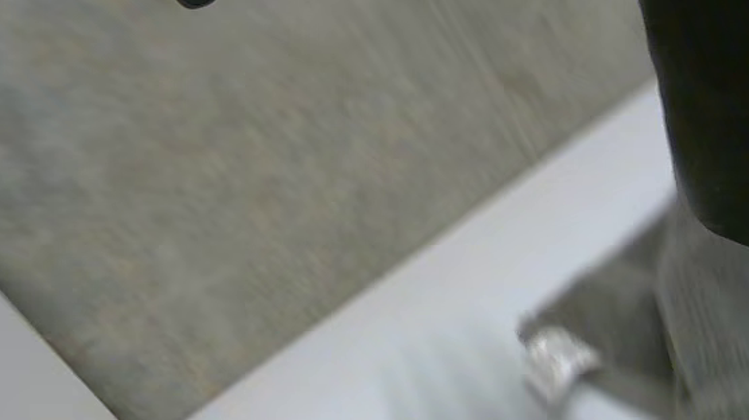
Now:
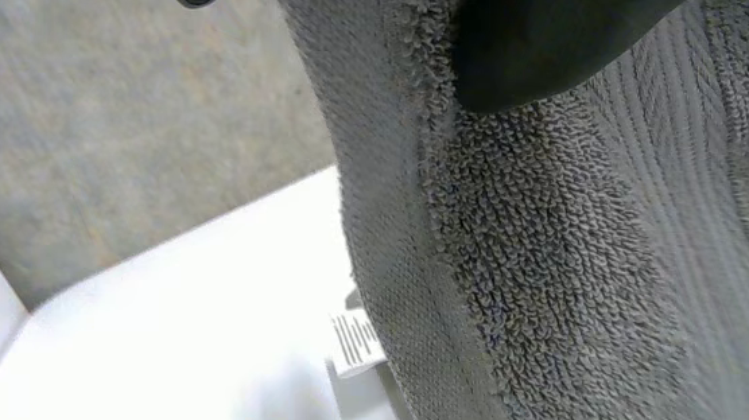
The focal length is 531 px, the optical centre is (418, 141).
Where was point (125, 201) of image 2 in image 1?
[217, 334]
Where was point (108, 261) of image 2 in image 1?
[212, 393]
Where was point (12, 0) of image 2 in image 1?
[84, 173]
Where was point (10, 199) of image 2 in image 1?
[117, 352]
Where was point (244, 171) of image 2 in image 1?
[322, 284]
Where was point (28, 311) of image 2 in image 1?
out of view
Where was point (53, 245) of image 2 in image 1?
[161, 386]
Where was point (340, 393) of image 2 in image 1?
out of view
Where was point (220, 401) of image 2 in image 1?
out of view
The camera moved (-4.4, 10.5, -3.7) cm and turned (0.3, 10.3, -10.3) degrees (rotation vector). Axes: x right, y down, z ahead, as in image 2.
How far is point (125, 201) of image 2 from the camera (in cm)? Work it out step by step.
Match in image 1: (217, 334)
Lens distortion: small
Corrected for the turn = (217, 334) rotated by (-0.3, -10.3, 10.3) degrees = (62, 304)
Shift in y = 304 − 201 = 103 px
Pixels from centre = 304 − 141 = 163 px
Depth = (focal length × move down − pixels from centre × move ahead) / shift = (531 × 10.5 − 163 × (-3.7)) / 103 = (5575.5 − (-603.1)) / 103 = 6178.6 / 103 = 60.0 cm
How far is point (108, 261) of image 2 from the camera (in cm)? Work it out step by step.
Match in image 1: (212, 393)
Lens distortion: small
Corrected for the turn = (212, 393) rotated by (-0.3, -10.3, 10.3) degrees = (44, 368)
Shift in y = 368 − 261 = 107 px
Pixels from centre = 368 − 141 = 227 px
Depth = (focal length × move down − pixels from centre × move ahead) / shift = (531 × 10.5 − 227 × (-3.7)) / 107 = (5575.5 − (-839.9)) / 107 = 6415.4 / 107 = 60.0 cm
